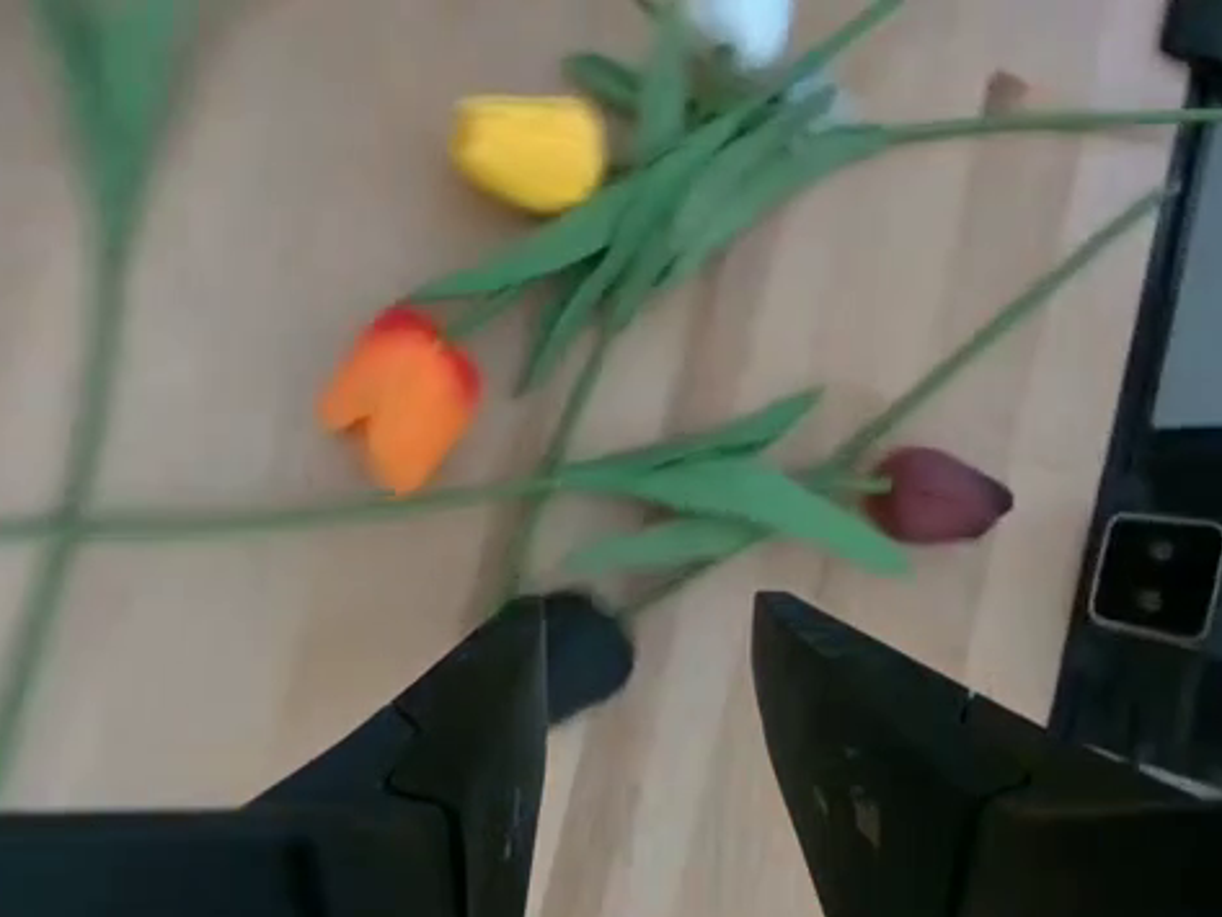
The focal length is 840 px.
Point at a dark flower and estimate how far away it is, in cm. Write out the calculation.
Position in the image: (941, 504)
Edge pixels: (874, 472), (987, 529)
Apparent span = √((987 − 874)² + (529 − 472)²) = 127 px
Actual span ≈ 4.1 cm
Distance = focal length × actual span ÷ apparent span = 840 × 4.1 ÷ 127 = 27.1 cm
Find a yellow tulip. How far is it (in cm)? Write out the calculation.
Position in the image: (528, 145)
Edge pixels: (453, 154), (605, 154)
Apparent span = 605 − 453 = 152 px
Actual span ≈ 4.4 cm
Distance = focal length × actual span ÷ apparent span = 840 × 4.4 ÷ 152 = 24.3 cm
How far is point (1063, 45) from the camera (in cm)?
31.7
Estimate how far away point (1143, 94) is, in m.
0.328
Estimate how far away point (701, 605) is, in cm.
28.1
